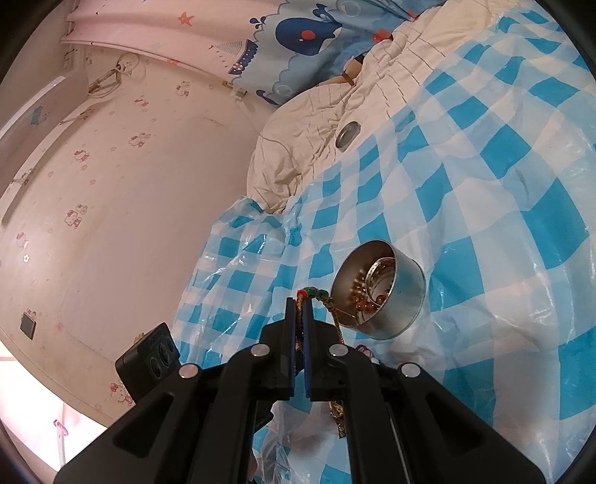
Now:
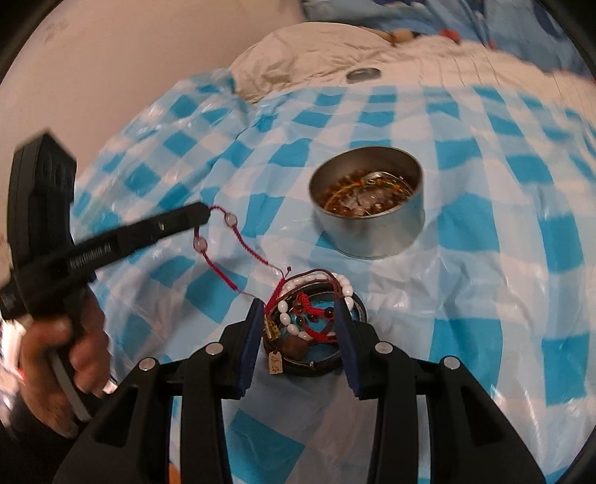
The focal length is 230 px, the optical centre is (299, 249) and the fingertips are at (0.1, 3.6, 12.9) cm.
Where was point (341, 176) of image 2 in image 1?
[350, 283]
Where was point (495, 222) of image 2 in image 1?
[477, 259]
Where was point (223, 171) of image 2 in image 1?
[280, 295]
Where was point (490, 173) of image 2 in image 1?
[462, 203]
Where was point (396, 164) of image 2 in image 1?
[382, 250]
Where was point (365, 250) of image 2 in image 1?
[387, 333]
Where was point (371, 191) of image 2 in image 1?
[377, 281]
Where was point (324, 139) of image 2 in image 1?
[340, 236]
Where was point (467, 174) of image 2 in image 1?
[444, 217]
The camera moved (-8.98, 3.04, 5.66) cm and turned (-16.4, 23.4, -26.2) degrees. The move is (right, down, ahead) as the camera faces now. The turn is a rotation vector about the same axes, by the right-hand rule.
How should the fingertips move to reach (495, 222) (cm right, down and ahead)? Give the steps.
In image 1: (477, 259)
Lens distortion: too large to triangulate
Estimated depth ≈ 13.4 cm
Right of the camera ≈ 15.8 cm
Down from the camera ≈ -2.3 cm
From the fingertips = (right, down, depth) − fingertips = (15.8, -2.3, 13.4) − (0.1, 3.6, 12.9) = (15.7, -5.9, 0.5) cm
Between the fingers? no
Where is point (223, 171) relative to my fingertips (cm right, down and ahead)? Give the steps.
In image 1: (280, 295)
Lens distortion: too large to triangulate
Estimated depth ≈ 31.2 cm
Right of the camera ≈ -11.3 cm
Down from the camera ≈ -11.7 cm
From the fingertips = (right, down, depth) − fingertips = (-11.3, -11.7, 31.2) − (0.1, 3.6, 12.9) = (-11.4, -15.3, 18.3) cm
Between the fingers? no
